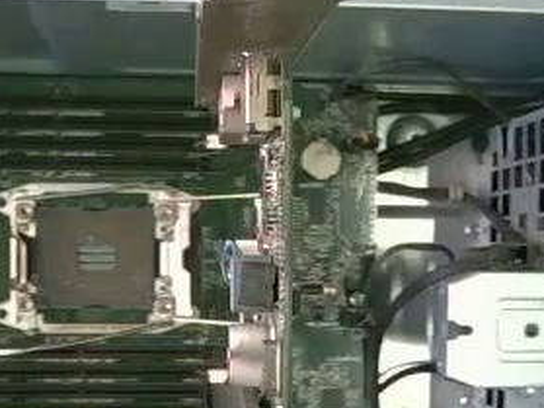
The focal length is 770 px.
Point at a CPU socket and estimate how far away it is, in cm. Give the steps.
Pixel: (94, 248)
Opposite edges: (10, 258), (182, 258)
Size in pixels = 182 - 10 = 172 px
Actual size: about 8.6 cm
Distance from the camera = focal length * actual size / size in pixels = 770 * 8.6 / 172 = 38.5 cm
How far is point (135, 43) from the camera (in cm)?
33.1
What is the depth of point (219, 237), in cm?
39.2
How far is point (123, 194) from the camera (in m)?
0.387
